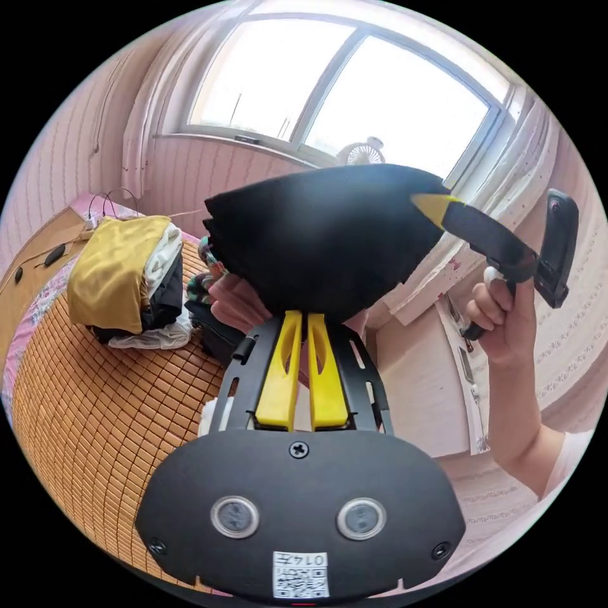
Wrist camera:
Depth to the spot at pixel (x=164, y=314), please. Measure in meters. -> Approx. 0.414 meters.
